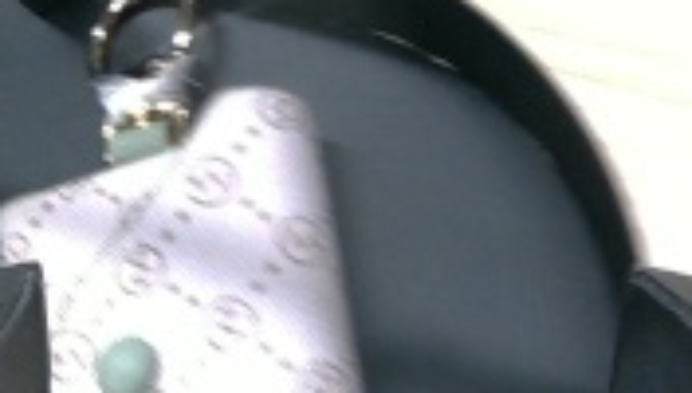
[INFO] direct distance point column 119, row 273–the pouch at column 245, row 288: 2.5 cm
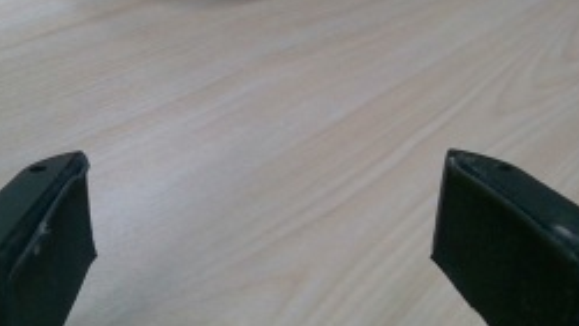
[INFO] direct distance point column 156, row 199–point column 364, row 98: 10.5 cm
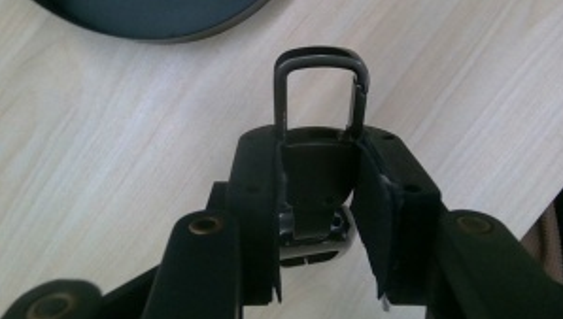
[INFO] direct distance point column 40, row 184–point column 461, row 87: 22.0 cm
